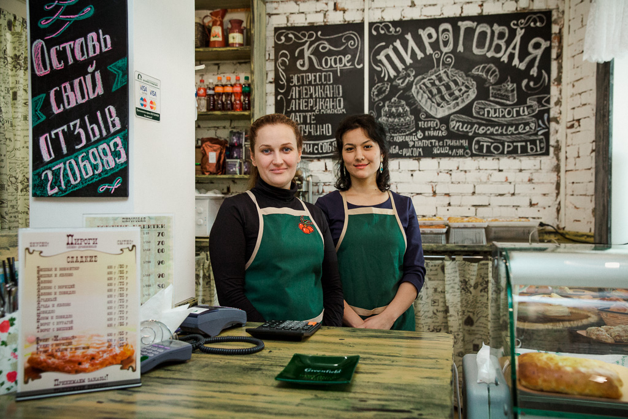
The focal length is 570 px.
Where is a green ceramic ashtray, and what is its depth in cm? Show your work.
Position in the image: (319, 369)
Opposite edges: (275, 376), (355, 367)
Span in the image = √((355 - 275)² + (376 - 367)²) = 81 px
Physical span ≈ 15.7 cm
Distance from the camera = focal length × physical span / span in the image = 570 × 15.7 / 81 = 110.5 cm
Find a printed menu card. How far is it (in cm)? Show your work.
Position in the image: (78, 310)
Opposite edges: (70, 393), (85, 229)
Span in the image = √((85 - 70)² + (393 - 229)²) = 165 px
Physical span ≈ 30.7 cm
Distance from the camera = focal length × physical span / span in the image = 570 × 30.7 / 165 = 106.1 cm
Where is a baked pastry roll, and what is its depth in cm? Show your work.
Position in the image: (568, 375)
Opposite edges: (517, 366), (622, 384)
Span in the image = √((622 - 517)² + (384 - 366)²) = 107 px
Physical span ≈ 21.8 cm
Distance from the camera = focal length × physical span / span in the image = 570 × 21.8 / 107 = 116.1 cm
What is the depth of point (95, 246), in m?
1.081
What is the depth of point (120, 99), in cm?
178.9
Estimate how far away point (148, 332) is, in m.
1.260
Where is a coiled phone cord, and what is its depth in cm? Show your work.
Position in the image: (204, 340)
Opposite edges: (179, 339), (263, 347)
Span in the image = √((263 - 179)² + (347 - 339)²) = 84 px
Physical span ≈ 19.3 cm
Distance from the camera = focal length × physical span / span in the image = 570 × 19.3 / 84 = 131.0 cm
